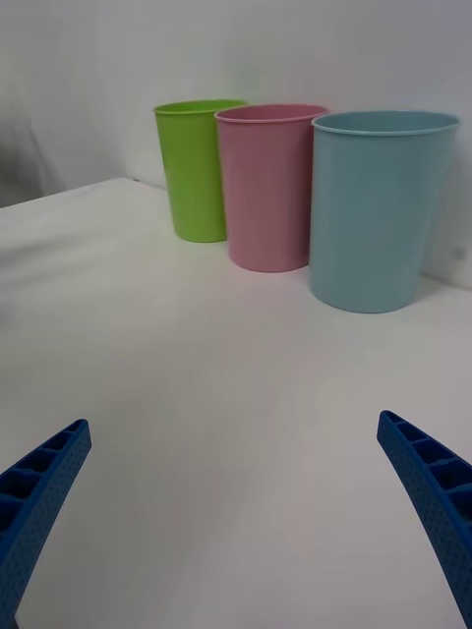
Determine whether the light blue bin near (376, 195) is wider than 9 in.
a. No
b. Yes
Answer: a
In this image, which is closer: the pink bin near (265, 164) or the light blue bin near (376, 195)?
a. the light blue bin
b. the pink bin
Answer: a
